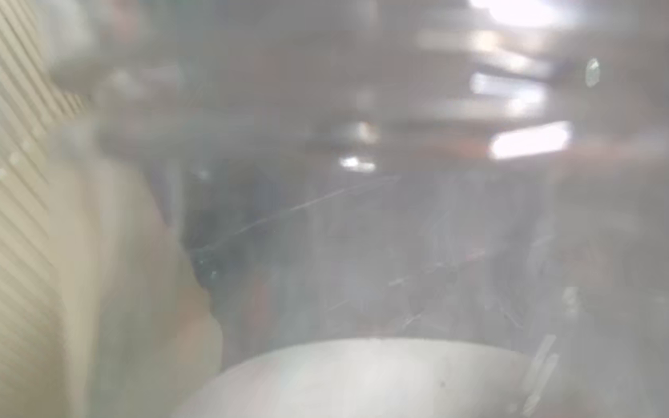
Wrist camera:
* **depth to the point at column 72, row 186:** 22.6 cm
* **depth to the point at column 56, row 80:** 21.0 cm
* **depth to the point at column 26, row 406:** 24.5 cm
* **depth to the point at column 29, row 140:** 19.7 cm
